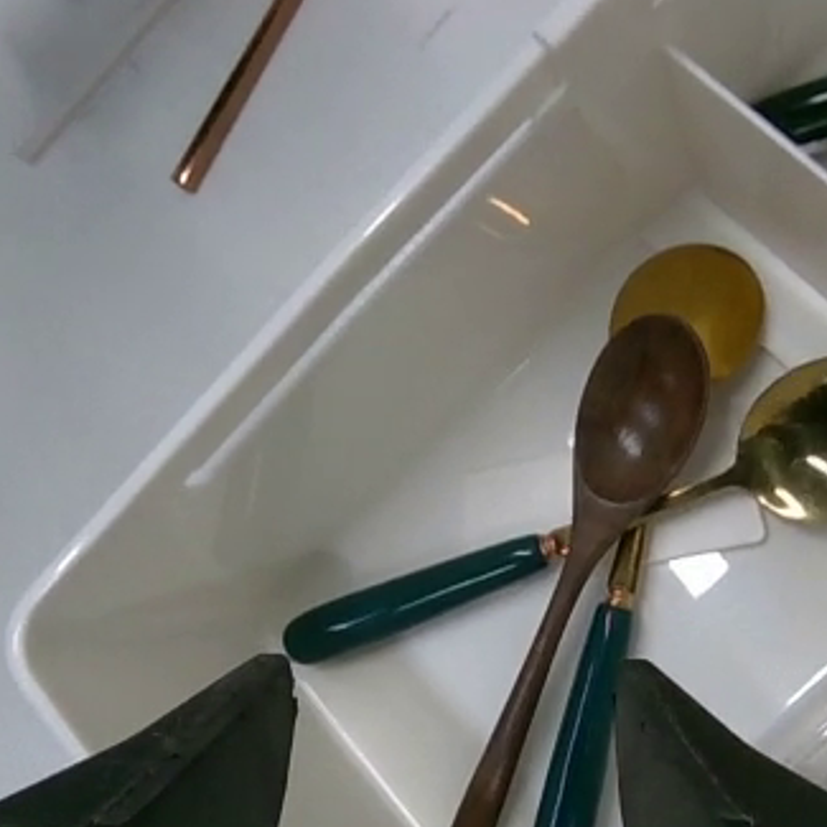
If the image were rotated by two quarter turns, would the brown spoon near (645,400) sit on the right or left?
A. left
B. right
A

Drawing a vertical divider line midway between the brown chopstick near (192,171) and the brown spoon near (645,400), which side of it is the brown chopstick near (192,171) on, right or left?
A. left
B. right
A

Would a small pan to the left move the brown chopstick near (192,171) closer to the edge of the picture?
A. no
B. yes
A

